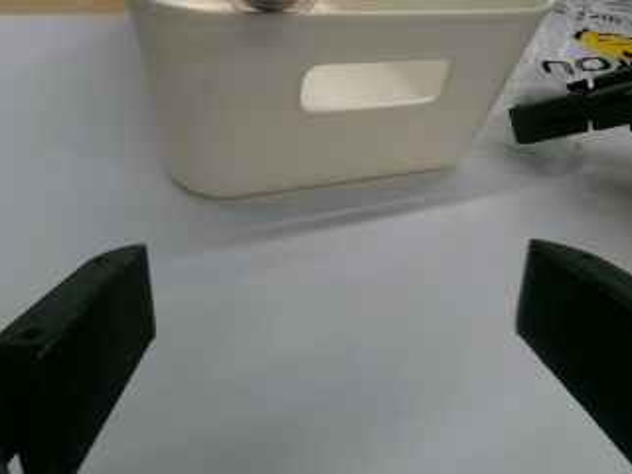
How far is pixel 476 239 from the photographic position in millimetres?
224

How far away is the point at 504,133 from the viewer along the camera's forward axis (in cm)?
29.8

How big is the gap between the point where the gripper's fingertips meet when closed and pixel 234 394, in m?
0.07

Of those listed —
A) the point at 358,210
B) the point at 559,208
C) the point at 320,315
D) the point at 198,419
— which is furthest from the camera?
the point at 559,208

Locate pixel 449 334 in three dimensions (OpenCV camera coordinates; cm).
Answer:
(5.5, 4.1, 18.2)

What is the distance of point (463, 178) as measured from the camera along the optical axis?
257 millimetres

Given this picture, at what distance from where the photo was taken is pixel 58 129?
9.25 inches

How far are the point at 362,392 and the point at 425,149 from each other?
0.14m

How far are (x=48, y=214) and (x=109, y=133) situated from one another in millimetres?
68

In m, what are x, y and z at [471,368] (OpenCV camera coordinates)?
(0.061, 0.052, 0.173)

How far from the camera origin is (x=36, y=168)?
0.694ft

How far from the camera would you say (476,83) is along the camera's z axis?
209 millimetres

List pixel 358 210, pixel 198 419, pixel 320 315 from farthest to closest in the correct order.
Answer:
1. pixel 358 210
2. pixel 320 315
3. pixel 198 419

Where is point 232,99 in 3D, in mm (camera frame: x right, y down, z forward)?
(-34, -55, 168)

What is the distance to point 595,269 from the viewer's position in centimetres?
8.2

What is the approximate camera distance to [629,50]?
1.416 feet

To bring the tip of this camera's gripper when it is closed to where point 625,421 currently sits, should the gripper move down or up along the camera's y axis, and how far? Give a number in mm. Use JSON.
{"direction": "down", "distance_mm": 24}

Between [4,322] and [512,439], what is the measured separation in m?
0.19

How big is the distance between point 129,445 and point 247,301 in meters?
0.07

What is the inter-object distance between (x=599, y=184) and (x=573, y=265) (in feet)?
0.75

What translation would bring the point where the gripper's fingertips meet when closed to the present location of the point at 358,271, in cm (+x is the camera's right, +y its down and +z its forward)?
(1.6, 0.9, 8.5)

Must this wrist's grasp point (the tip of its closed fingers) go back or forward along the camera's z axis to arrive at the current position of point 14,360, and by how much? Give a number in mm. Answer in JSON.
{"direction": "back", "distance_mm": 56}

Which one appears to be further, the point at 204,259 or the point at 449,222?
the point at 449,222

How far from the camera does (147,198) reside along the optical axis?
20.9cm

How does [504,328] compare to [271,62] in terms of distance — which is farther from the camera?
[504,328]

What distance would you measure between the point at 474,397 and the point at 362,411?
45 mm
